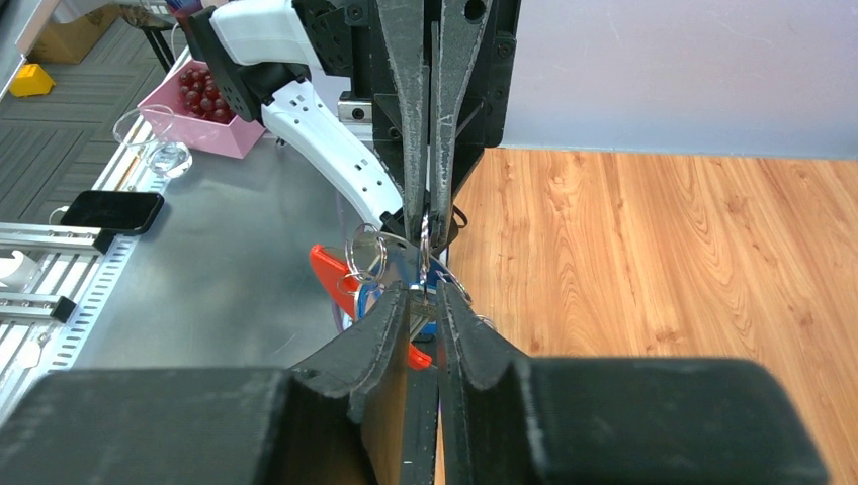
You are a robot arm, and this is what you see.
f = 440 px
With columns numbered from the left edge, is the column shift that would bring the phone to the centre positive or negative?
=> Positive.
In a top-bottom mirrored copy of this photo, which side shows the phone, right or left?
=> Left.
